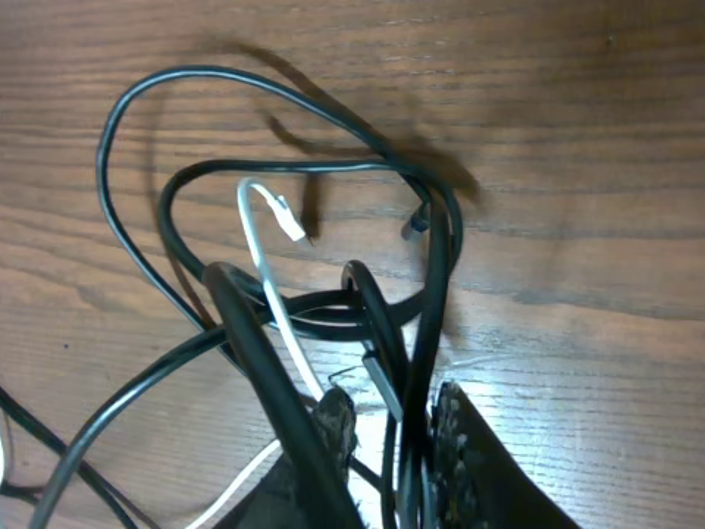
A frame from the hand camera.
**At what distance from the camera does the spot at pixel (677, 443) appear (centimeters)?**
17.5 cm

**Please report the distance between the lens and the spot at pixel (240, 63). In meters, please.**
0.210 m

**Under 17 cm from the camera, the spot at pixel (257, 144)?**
nope

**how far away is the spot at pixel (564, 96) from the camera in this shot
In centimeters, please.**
17.0 cm

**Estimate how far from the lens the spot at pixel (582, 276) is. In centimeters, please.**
17.7 cm

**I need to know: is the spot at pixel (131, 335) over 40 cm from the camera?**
nope

